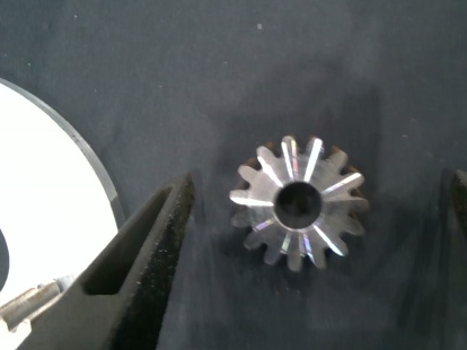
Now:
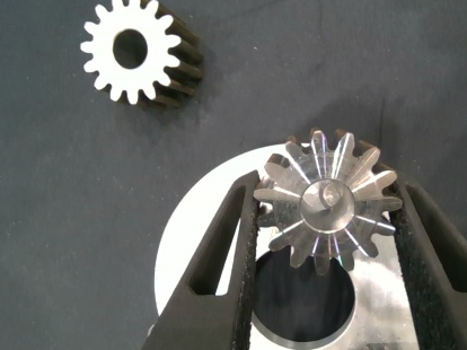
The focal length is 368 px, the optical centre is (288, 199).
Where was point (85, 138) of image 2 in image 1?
out of view
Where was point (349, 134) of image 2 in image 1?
moved
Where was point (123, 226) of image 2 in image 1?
out of view
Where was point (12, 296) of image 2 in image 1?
out of view
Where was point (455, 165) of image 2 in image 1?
[66, 54]
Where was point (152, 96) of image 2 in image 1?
out of view
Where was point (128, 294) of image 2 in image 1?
out of view
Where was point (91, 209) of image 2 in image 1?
out of view
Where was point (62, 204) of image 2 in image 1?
out of view
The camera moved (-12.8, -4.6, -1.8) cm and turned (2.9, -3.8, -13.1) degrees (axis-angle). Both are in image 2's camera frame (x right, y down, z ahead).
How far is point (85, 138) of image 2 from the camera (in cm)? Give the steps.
In image 1: out of view, so can't triangulate
Estimated depth ≈ 17.7 cm
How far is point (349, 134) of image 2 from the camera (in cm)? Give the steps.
In image 1: it moved, so can't triangulate
Estimated depth ≈ 10.4 cm
